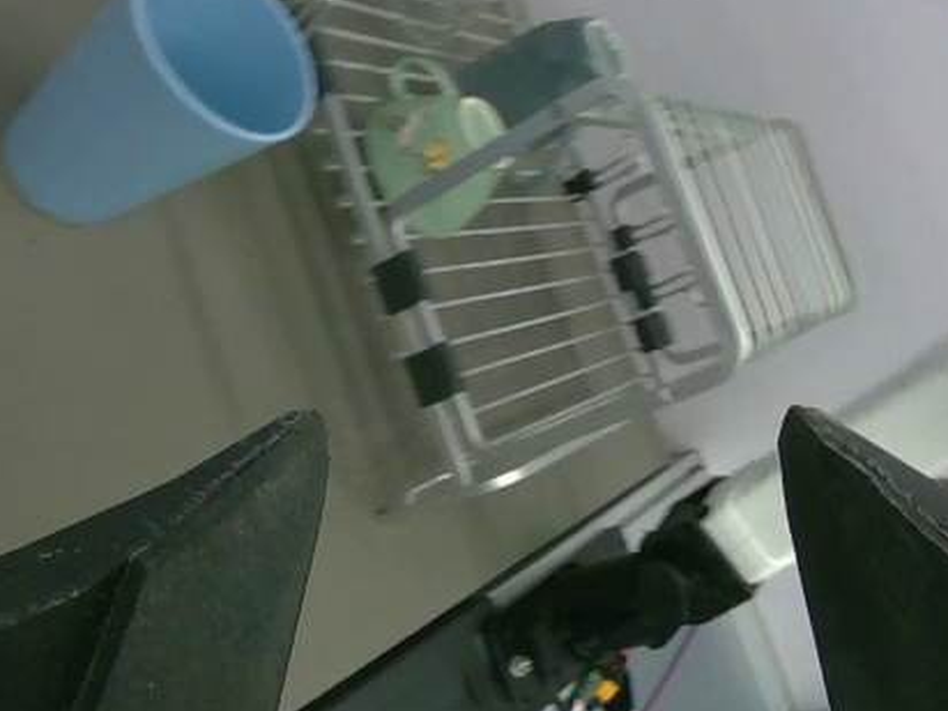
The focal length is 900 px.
**Between the claim that the light green mug is further left than the blue tumbler and the claim that the blue tumbler is further left than the light green mug, which is correct, the second claim or the first claim?**
the second claim

**Which side of the light green mug would I tap, right or left as seen in the image, to move it closer to the blue tumbler?**
right

**Under the convention that brightness falls off with distance from the lens in a depth image, which object shows up more brightly, the light green mug or the blue tumbler?**
the blue tumbler

**If the light green mug and the blue tumbler were towed in a line straight toward the camera, would the light green mug be in front?**
no

